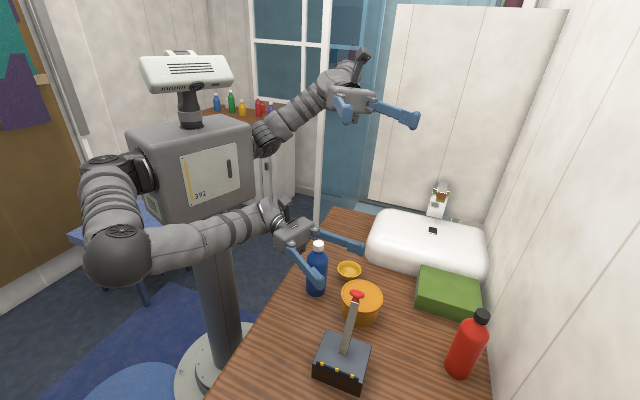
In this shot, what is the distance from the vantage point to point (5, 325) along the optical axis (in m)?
1.702

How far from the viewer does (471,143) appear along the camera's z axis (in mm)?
1008

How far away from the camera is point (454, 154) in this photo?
41.11 inches

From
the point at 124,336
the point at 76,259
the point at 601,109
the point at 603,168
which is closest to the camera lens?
the point at 603,168

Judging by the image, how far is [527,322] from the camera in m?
0.610

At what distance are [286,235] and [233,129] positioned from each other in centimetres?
42.0

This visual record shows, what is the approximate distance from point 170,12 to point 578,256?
294.9 centimetres

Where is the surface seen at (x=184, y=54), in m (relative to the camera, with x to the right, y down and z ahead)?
(-0.352, -0.378, 0.766)

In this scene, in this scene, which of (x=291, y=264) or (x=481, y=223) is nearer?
(x=481, y=223)

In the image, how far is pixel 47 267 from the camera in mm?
1933

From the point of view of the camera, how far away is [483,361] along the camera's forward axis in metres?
0.765

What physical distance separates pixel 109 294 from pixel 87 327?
24.6 centimetres

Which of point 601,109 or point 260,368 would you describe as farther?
point 260,368

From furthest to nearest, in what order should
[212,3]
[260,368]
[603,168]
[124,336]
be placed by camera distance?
[212,3], [124,336], [260,368], [603,168]

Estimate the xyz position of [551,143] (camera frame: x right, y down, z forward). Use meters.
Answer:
(0.546, -0.133, 0.696)

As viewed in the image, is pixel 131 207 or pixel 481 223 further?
pixel 481 223

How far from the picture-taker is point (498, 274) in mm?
840

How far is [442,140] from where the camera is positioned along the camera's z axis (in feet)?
3.403

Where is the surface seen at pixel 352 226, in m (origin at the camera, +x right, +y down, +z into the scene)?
(0.139, 0.113, 1.259)

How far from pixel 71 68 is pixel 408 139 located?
81.73 inches

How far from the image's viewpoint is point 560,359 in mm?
475

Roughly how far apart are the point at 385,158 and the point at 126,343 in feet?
5.574

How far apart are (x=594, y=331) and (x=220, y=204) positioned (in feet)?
2.968
